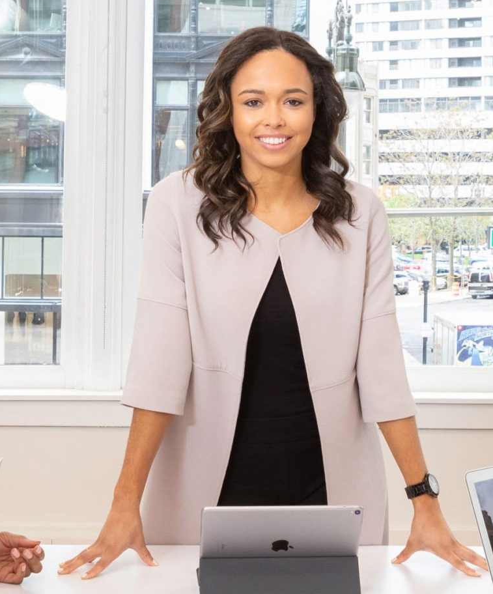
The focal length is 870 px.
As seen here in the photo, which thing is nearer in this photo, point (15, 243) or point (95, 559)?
point (95, 559)

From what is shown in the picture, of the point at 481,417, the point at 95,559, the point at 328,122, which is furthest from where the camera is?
the point at 481,417

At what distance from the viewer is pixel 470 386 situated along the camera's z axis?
3.18 meters

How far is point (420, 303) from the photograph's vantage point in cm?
326

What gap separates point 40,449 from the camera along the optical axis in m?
3.02

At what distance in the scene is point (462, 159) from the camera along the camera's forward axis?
10.6 ft

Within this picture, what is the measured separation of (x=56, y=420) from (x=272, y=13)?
1662mm

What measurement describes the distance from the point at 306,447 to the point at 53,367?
1.70 meters

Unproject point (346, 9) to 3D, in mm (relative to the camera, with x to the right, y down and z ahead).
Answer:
(367, -1050, 3237)

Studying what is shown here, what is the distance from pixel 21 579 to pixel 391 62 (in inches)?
96.0

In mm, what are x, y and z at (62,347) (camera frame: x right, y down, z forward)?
(-670, 185, 3175)

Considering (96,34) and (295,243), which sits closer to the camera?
(295,243)

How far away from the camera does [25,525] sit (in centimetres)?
301

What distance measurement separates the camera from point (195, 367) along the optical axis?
1678 millimetres

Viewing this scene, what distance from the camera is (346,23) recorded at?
321 centimetres

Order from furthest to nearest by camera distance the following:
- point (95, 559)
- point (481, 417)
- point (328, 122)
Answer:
1. point (481, 417)
2. point (328, 122)
3. point (95, 559)

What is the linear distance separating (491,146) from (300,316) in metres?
1.84

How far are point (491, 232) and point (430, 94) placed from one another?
556 mm

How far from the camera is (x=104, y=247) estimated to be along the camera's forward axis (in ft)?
10.3

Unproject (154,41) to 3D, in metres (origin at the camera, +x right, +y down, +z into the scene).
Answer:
(-0.33, -0.92, 3.20)

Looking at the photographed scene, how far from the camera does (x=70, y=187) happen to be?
10.3 feet

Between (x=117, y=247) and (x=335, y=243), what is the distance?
1.57 m

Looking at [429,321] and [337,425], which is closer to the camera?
[337,425]
